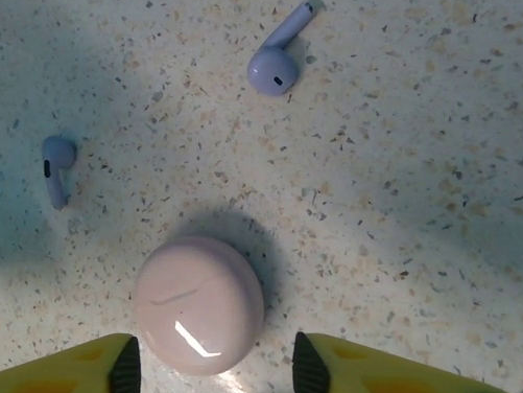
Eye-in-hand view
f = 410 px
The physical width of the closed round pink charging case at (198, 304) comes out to 5 centimetres.
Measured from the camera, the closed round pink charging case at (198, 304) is 14 centimetres away.
